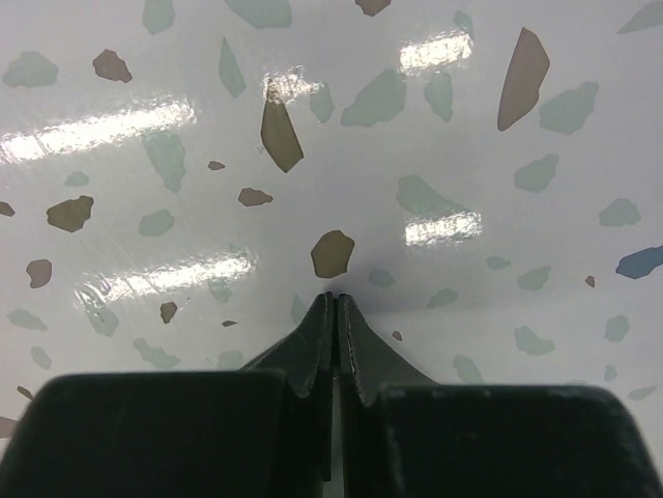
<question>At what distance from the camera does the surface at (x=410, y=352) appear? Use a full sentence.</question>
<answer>From where the picture was taken, the surface at (x=410, y=352) is about 16.0 centimetres away.</answer>
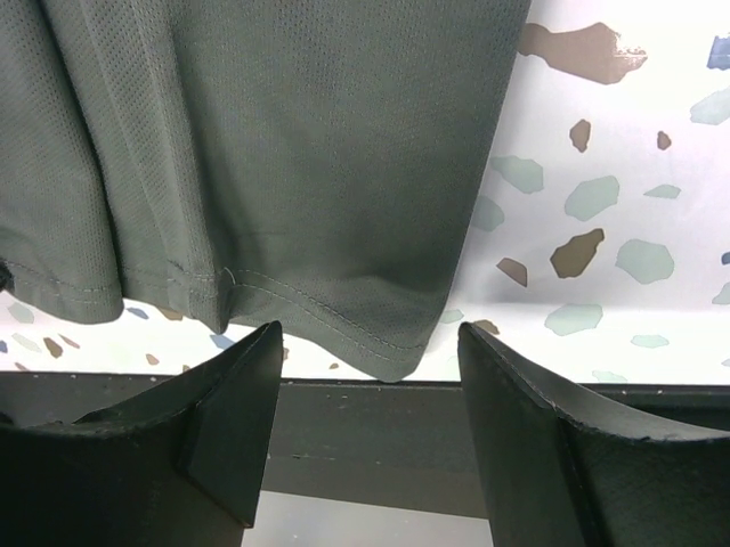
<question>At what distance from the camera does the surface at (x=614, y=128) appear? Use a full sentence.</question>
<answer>From where the picture was taken, the surface at (x=614, y=128) is about 11.4 centimetres away.</answer>
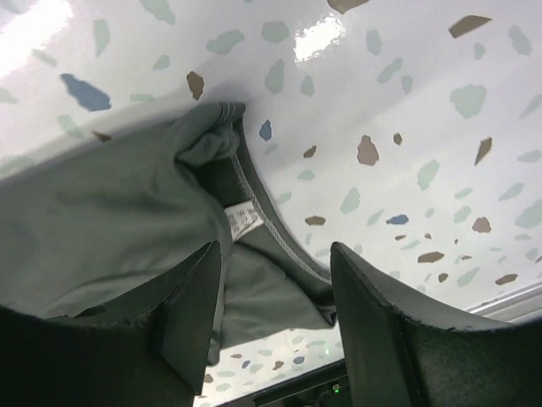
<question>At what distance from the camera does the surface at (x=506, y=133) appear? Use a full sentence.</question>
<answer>From where the picture was taken, the surface at (x=506, y=133) is about 19.2 centimetres away.</answer>
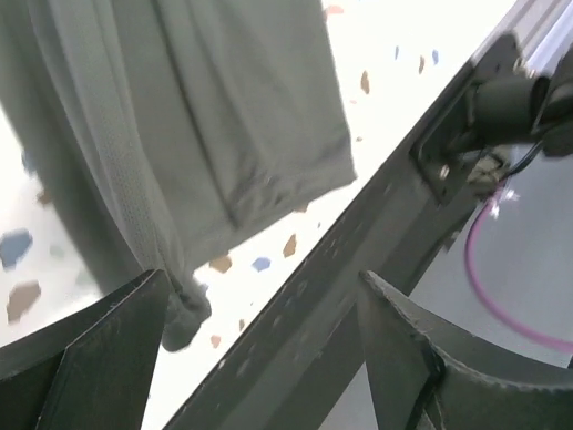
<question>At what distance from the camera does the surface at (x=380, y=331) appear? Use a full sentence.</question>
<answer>From where the picture was taken, the surface at (x=380, y=331) is about 11.7 centimetres away.</answer>
